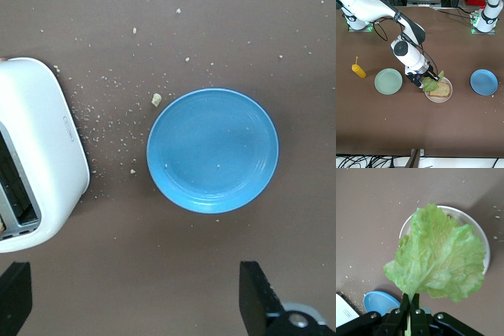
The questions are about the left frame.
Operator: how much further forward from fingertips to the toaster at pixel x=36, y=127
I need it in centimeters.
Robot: about 24.6 centimeters
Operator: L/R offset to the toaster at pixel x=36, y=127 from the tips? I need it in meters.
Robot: 0.130 meters to the left
